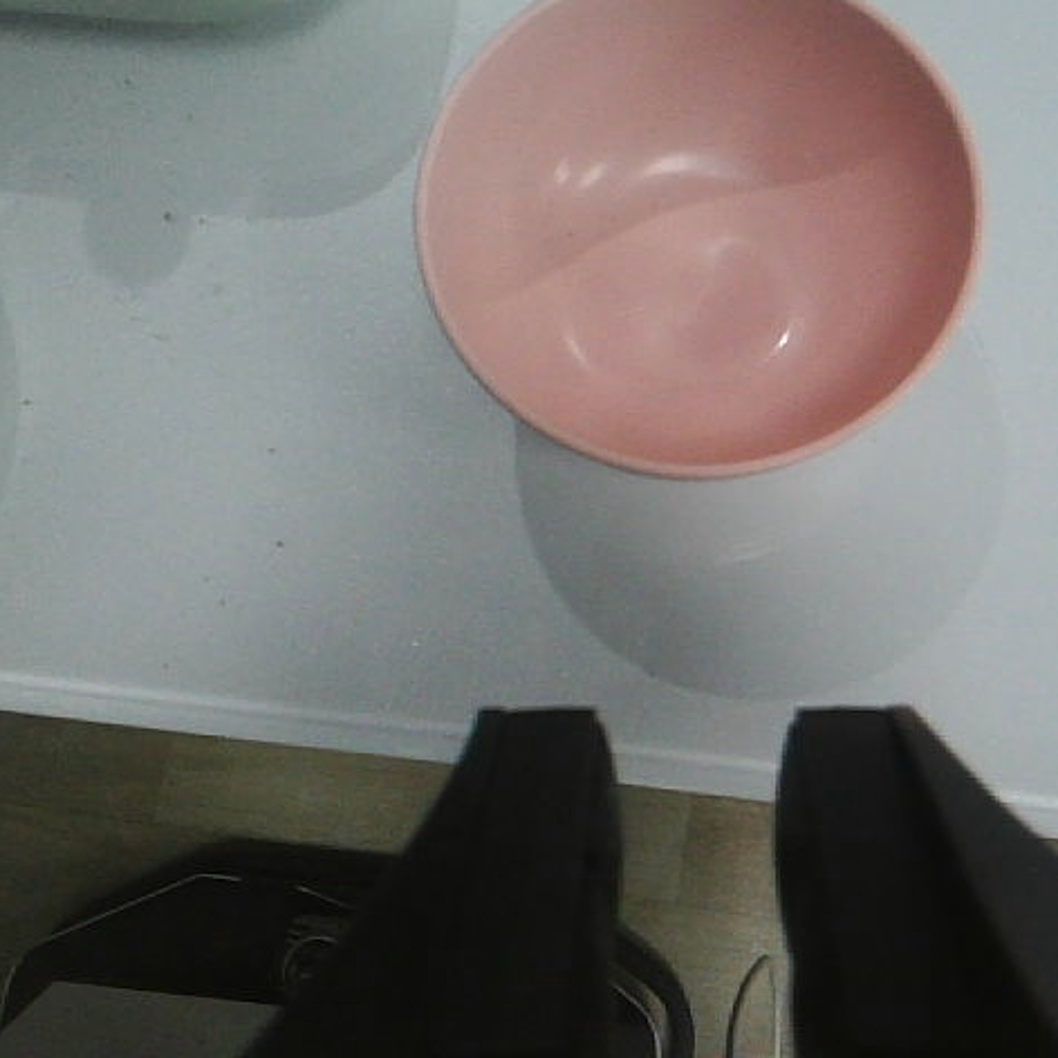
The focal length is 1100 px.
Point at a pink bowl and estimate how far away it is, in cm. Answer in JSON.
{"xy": [695, 205], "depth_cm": 31.6}
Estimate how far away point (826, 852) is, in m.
0.089
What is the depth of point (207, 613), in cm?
30.1
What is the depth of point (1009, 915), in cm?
7.5
